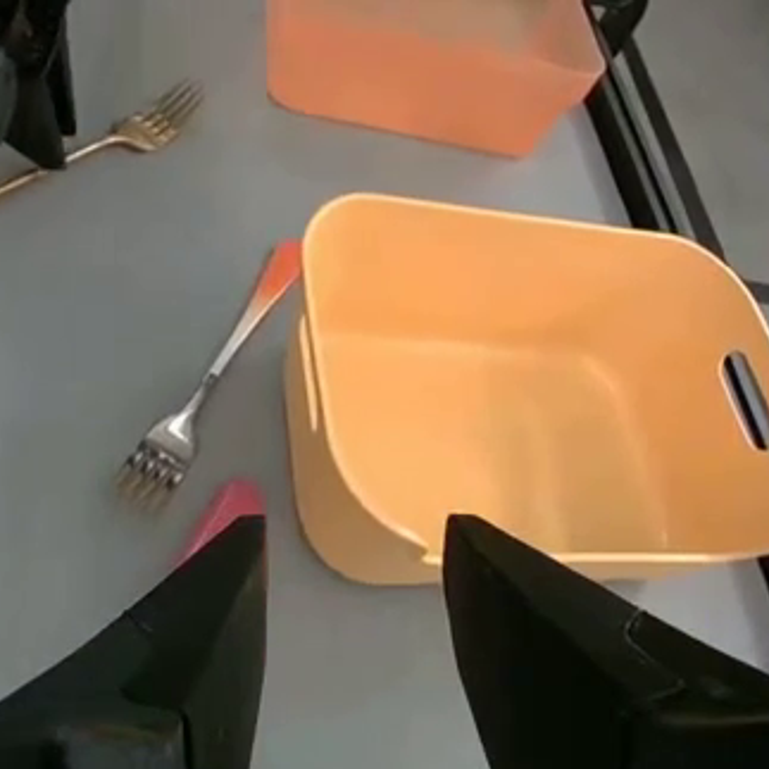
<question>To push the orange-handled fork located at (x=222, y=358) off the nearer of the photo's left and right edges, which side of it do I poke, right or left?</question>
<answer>right</answer>
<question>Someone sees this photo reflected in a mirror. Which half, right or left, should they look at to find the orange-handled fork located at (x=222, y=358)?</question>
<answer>right</answer>
